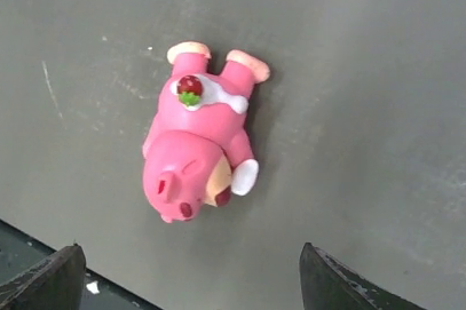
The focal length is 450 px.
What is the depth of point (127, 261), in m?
0.201
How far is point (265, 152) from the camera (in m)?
0.175
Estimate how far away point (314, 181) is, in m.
0.171
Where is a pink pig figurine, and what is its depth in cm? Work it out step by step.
Pixel: (198, 149)
Edges: (150, 128), (249, 140)
Size in pixels = sqrt((249 - 150)^2 + (140 - 128)^2) = 100 px
Physical size ≈ 3.7 cm
Distance from the camera = focal length * physical size / size in pixels = 450 * 3.7 / 100 = 16.6 cm
